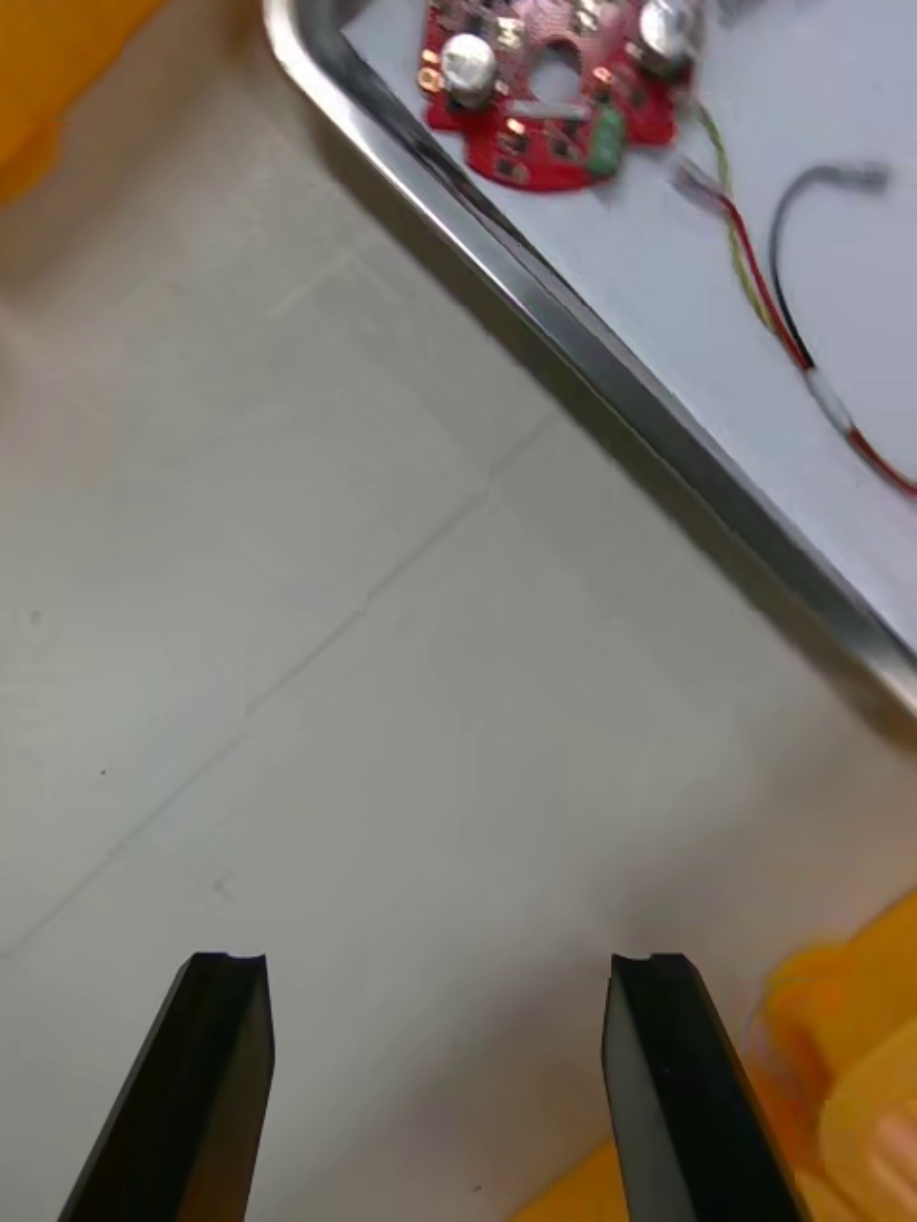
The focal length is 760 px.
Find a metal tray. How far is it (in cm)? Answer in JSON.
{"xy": [879, 625], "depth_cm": 26.4}
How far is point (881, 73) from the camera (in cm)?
25.0
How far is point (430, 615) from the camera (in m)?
0.273
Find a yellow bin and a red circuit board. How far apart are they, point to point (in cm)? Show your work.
Yellow bin: pixel (42, 58), depth ≈ 24.5 cm
Red circuit board: pixel (606, 44), depth ≈ 24.8 cm
Offset in the image plane ≈ 18.6 cm
Depth offset = 24.8 − 24.5 = 0.3 cm
Distance = √(offset in the image plane² + depth offset²) = √(18.6² + 0.3²) = 18.6 cm
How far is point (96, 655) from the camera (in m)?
0.283
